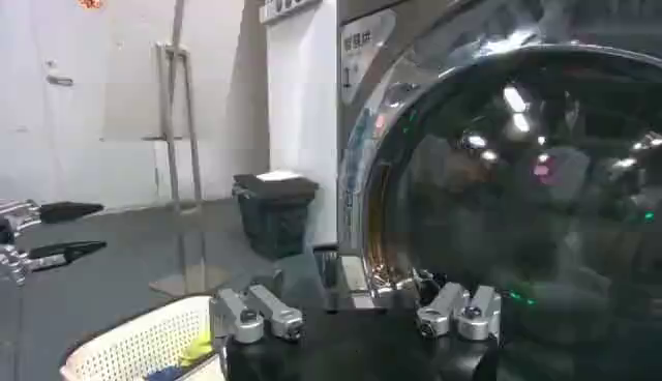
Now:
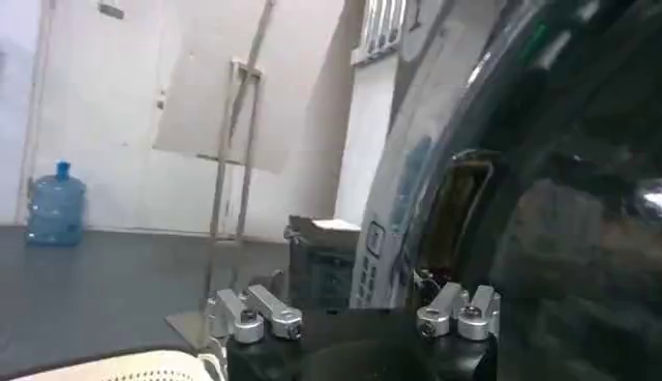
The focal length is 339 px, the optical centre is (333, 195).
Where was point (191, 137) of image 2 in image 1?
[135, 123]
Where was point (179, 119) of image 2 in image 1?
[120, 109]
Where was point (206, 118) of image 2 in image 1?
[144, 103]
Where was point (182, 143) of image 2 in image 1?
[128, 131]
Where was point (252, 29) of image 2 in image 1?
[169, 9]
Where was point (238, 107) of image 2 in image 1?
[171, 87]
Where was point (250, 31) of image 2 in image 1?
[167, 12]
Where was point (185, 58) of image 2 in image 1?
[112, 49]
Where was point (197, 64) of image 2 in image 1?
[124, 54]
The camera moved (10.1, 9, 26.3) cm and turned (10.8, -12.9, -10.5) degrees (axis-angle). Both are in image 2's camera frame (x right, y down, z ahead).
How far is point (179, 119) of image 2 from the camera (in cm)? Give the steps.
In image 1: (120, 109)
Lens distortion: small
Without the rotation = (120, 109) rotated by (-10.8, 12.9, 10.5) degrees = (230, 154)
Shift in x = 230 - 179 = 51 px
Pixels from centre = 230 - 333 = -103 px
Depth = (focal length * move right - pixels from centre * move ahead) / shift = (339 * 10.1 - (-103) * 26.3) / 51 = (3423.9 - (-2708.9)) / 51 = 6132.8 / 51 = 120.3 cm
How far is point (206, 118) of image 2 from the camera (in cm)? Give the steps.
In image 1: (144, 103)
Lens distortion: small
Without the rotation = (144, 103) rotated by (-10.8, 12.9, 10.5) degrees = (250, 152)
Shift in x = 250 - 206 = 44 px
Pixels from centre = 250 - 333 = -83 px
Depth = (focal length * move right - pixels from centre * move ahead) / shift = (339 * 10.1 - (-83) * 26.3) / 44 = (3423.9 - (-2182.9)) / 44 = 5606.8 / 44 = 127.4 cm
